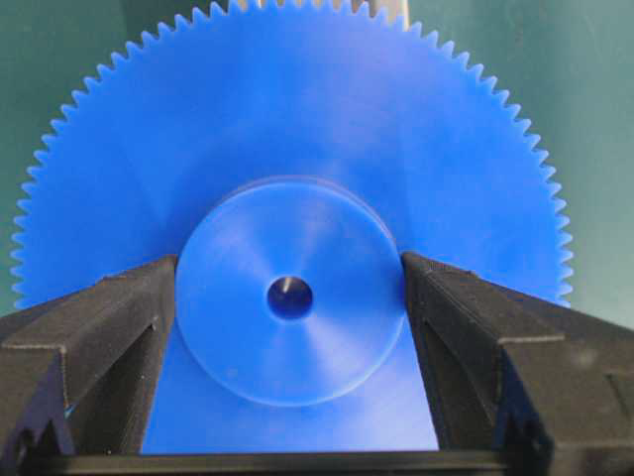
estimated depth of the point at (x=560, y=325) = 10.1 centimetres
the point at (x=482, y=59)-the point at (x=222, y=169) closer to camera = the point at (x=222, y=169)
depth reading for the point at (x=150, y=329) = 14.3 centimetres
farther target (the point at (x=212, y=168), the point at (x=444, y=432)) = the point at (x=212, y=168)
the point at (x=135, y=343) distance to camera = 14.1 centimetres
